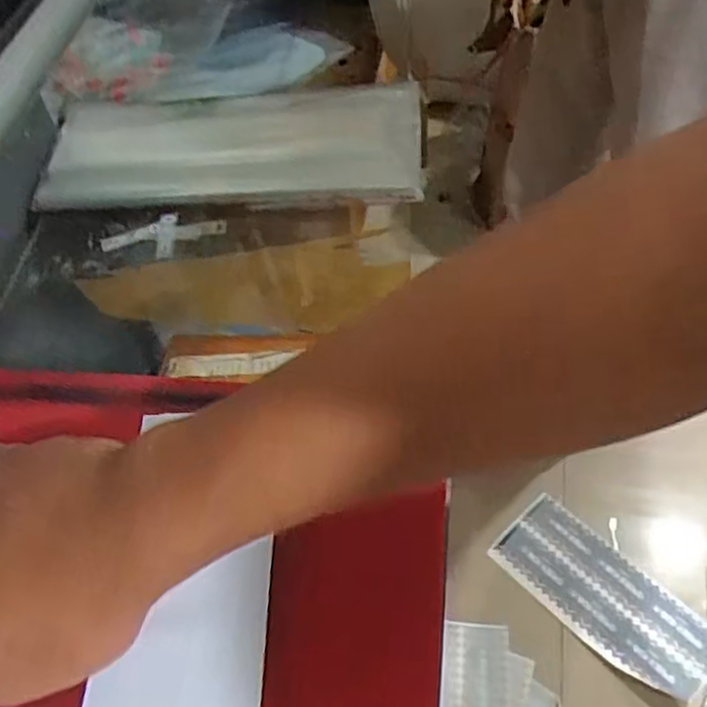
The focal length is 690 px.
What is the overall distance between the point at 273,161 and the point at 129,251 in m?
0.155

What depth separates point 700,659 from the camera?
104.5 centimetres

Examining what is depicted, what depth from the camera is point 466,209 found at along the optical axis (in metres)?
1.699

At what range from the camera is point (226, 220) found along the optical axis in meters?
0.624

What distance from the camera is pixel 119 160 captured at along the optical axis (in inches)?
26.10

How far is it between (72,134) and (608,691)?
104.3cm

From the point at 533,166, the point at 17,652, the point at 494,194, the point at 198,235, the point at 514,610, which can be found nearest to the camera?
the point at 17,652

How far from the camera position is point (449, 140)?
1.775 meters

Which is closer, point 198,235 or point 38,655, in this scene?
point 38,655

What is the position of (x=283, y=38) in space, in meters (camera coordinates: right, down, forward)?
(-0.080, -0.360, 0.789)

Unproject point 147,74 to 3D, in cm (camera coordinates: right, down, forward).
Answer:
(-22.8, -31.0, 76.5)

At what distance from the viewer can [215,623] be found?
30.0cm

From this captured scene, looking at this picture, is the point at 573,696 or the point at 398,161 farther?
the point at 573,696

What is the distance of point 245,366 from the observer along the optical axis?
501 mm

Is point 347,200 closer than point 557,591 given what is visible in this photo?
Yes

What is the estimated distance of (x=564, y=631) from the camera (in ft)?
3.568

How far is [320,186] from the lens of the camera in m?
0.626

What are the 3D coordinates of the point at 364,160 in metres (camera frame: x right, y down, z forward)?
(0.010, -0.178, 0.634)

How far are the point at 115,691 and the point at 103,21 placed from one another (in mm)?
753

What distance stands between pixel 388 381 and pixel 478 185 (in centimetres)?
151.5

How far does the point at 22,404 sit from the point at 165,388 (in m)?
0.079

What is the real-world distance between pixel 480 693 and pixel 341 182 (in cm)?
80.8

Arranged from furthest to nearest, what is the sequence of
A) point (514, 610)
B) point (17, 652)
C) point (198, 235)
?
point (514, 610) > point (198, 235) > point (17, 652)
